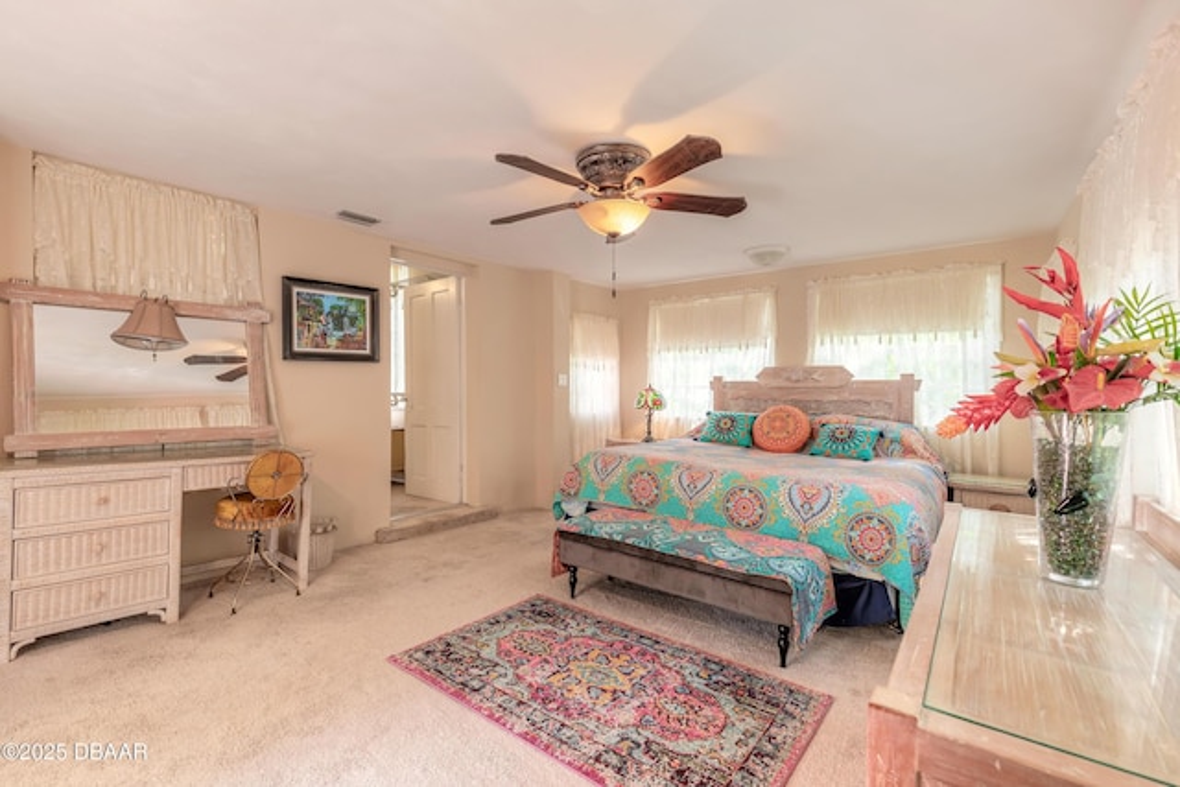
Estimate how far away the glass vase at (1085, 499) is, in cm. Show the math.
Endpoints: (1079, 413), (1077, 586)
True size: about 37.8 cm
Size in the image = sqrt((1079 - 1077)^2 + (586 - 413)^2) = 173 px
Focal length: about 530 px
Depth = focal length * true size / size in the image = 530 * 37.8 / 173 = 115.8 cm
